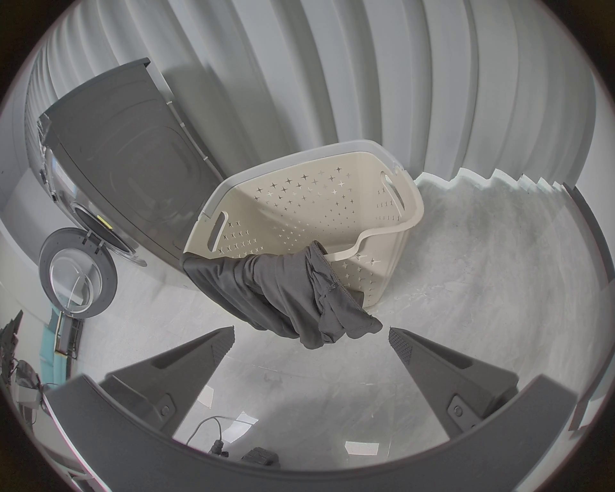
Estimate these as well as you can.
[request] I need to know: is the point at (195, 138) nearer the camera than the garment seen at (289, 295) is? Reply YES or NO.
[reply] NO
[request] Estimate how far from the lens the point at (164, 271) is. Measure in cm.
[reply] 50.3 centimetres
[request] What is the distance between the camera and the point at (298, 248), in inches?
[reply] 23.4 inches
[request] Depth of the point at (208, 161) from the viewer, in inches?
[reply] 21.6 inches
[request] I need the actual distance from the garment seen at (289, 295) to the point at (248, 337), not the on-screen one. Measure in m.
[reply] 0.389 metres
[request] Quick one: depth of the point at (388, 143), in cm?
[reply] 57.5 centimetres
